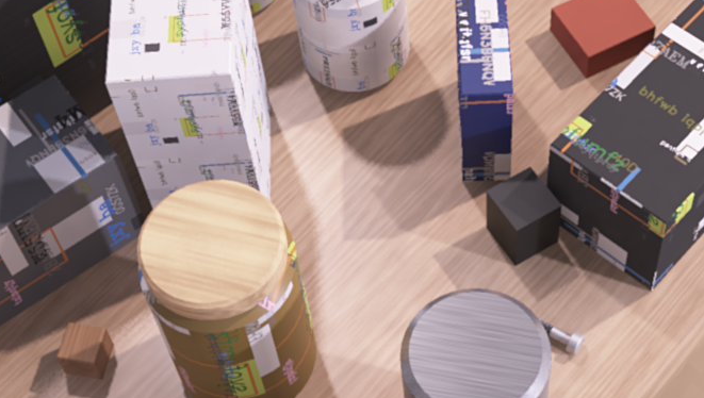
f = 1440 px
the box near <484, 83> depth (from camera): 74.2 cm.
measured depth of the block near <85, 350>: 75.0 cm.
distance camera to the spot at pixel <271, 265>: 64.8 cm.
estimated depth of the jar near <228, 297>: 64.1 cm.
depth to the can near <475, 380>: 61.4 cm.
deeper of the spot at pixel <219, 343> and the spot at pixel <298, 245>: The spot at pixel <298, 245>.
